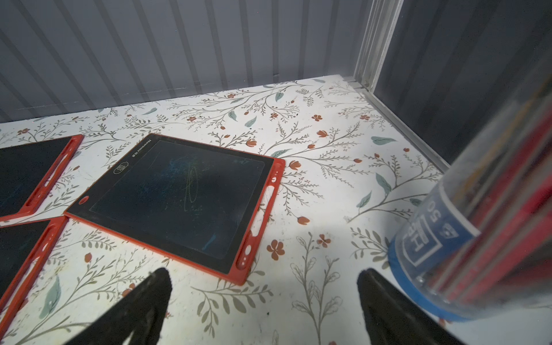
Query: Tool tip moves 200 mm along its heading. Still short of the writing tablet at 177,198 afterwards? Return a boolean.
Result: False
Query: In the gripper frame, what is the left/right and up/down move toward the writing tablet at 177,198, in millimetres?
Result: Left: 105 mm, down: 38 mm
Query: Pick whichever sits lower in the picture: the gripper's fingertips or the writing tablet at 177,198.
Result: The gripper's fingertips
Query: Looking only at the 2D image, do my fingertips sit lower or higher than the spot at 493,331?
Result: Higher
